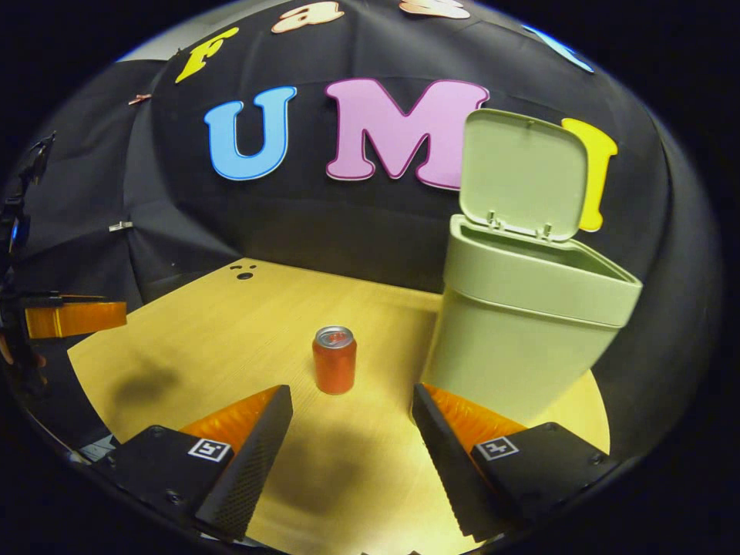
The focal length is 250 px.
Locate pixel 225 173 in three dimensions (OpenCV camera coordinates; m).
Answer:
(-0.410, -0.349, 0.568)

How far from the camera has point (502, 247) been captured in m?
0.344

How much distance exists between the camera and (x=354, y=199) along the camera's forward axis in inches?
22.89

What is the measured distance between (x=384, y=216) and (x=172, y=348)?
605 mm

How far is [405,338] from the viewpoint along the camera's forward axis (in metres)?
0.511

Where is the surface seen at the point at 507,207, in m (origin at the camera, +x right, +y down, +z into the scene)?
(0.204, -0.117, 0.310)

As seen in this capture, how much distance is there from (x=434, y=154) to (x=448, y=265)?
38.8cm

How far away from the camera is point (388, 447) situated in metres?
0.259

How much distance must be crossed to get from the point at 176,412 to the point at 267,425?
13.36 inches

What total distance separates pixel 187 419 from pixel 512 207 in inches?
23.90

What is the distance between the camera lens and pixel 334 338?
13.04 inches

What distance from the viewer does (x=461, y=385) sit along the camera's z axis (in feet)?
0.749

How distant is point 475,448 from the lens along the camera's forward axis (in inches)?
2.56

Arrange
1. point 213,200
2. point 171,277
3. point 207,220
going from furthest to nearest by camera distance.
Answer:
point 171,277, point 207,220, point 213,200

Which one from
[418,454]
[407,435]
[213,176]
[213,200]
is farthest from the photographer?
[213,200]

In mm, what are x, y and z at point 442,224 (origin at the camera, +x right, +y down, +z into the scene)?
(172, -142, 557)

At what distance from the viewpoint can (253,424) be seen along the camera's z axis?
0.279 ft

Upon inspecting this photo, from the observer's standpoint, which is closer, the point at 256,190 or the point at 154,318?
the point at 154,318

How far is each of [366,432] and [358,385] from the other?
10.3 cm

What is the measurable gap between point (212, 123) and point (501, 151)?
699 mm

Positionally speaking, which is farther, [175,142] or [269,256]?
[269,256]

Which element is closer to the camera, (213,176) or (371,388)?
(371,388)

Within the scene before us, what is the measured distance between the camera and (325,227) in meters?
0.662
